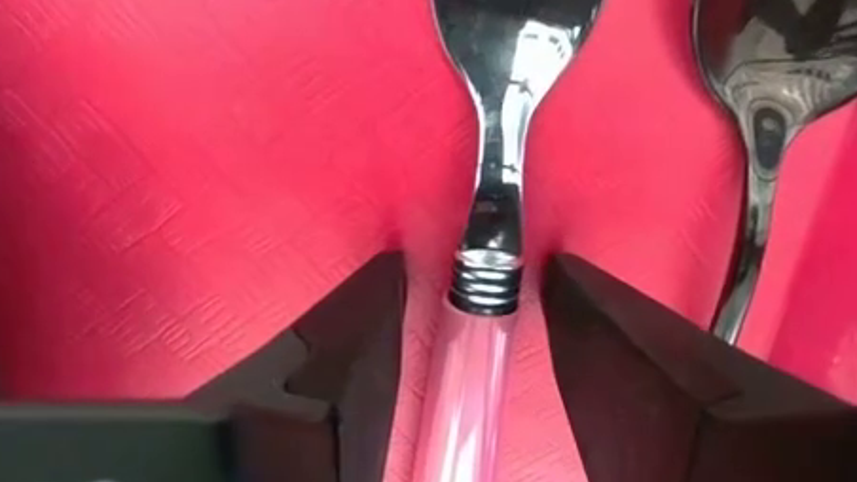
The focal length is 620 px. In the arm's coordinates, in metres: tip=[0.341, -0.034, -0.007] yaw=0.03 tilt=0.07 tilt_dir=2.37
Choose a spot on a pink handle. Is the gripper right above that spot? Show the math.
Pink handle: at (467, 397)
Spot straight below the gripper: (474, 280)
Error right in the picture ≈ -0.001 m
Error up in the picture ≈ -0.013 m
Picture right, in the arm's axes = (cos(yaw), sin(yaw)) = (cos(0.03), sin(0.03)) = (1.000, 0.030)
Picture up, in the arm's axes = (-sin(yaw), cos(yaw)) = (-0.030, 1.000)
Move = error right · picture right + error up · picture up = -0.001 · (1.000, 0.030) + (-0.013) · (-0.030, 1.000) = (-0.001, -0.013) m
New position = tip + move = (0.341, -0.034) + (-0.001, -0.013) = (0.340, -0.047) m
Length of the move = √((-0.001)² + (-0.013)²) = 0.013 m
Lined up (within 0.02 m)? 0.013 < 0.02, so yes
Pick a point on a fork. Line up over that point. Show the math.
Fork: at (516, 55)
Spot straight below the gripper: (474, 280)
Error right in the picture ≈ 0.004 m
Error up in the picture ≈ 0.040 m
Picture right, in the arm's axes = (cos(yaw), sin(yaw)) = (cos(0.03), sin(0.03)) = (1.000, 0.030)
Picture up, in the arm's axes = (-sin(yaw), cos(yaw)) = (-0.030, 1.000)
Move = error right · picture right + error up · picture up = 0.004 · (1.000, 0.030) + 0.040 · (-0.030, 1.000) = (0.003, 0.040) m
New position = tip + move = (0.341, -0.034) + (0.003, 0.040) = (0.344, 0.006) m
Length of the move = √(0.003² + 0.040²) = 0.040 m
Lined up before the move (within 0.02 m)? 0.040 ≥ 0.02, so no
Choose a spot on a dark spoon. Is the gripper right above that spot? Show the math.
Dark spoon: at (808, 0)
Spot straight below the gripper: (474, 280)
Error right in the picture ≈ 0.044 m
Error up in the picture ≈ 0.048 m
Picture right, in the arm's axes = (cos(yaw), sin(yaw)) = (cos(0.03), sin(0.03)) = (1.000, 0.030)
Picture up, in the arm's axes = (-sin(yaw), cos(yaw)) = (-0.030, 1.000)
Move = error right · picture right + error up · picture up = 0.044 · (1.000, 0.030) + 0.048 · (-0.030, 1.000) = (0.043, 0.049) m
New position = tip + move = (0.341, -0.034) + (0.043, 0.049) = (0.384, 0.015) m
Length of the move = √(0.043² + 0.049²) = 0.065 m
Lined up (within 0.02 m)? 0.065 ≥ 0.02, so no
